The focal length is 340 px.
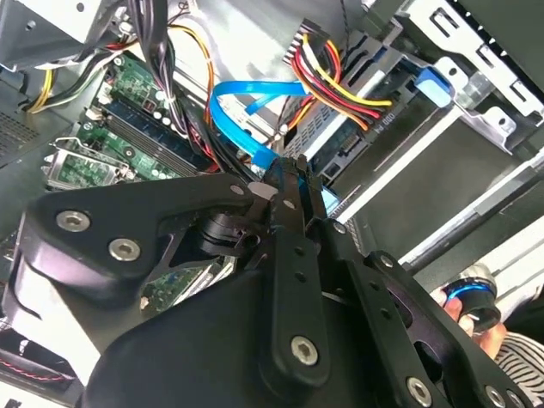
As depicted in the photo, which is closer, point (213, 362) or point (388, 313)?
point (213, 362)

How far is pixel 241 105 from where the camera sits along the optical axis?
0.893ft

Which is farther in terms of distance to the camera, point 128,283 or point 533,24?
point 533,24

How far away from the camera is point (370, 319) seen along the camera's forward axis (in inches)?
3.12

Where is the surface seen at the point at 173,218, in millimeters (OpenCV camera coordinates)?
(-25, 4, 87)

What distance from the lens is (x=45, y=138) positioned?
0.29m

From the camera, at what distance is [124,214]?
0.254 feet

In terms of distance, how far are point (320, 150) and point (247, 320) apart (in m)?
0.13

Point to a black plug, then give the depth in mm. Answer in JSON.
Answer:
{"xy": [379, 119], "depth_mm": 157}

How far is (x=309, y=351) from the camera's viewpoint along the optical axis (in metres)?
0.06

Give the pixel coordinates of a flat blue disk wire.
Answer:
(223, 121)

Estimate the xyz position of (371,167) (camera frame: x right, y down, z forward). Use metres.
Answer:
(0.052, -0.019, 0.180)

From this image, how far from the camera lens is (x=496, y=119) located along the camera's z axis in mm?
157

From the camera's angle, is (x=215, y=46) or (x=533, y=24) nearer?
(x=533, y=24)

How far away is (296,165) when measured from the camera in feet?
0.52

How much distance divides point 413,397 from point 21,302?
8.3cm

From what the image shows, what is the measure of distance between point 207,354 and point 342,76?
0.643ft

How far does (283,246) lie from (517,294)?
0.47m

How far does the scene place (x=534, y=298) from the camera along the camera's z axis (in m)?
0.68
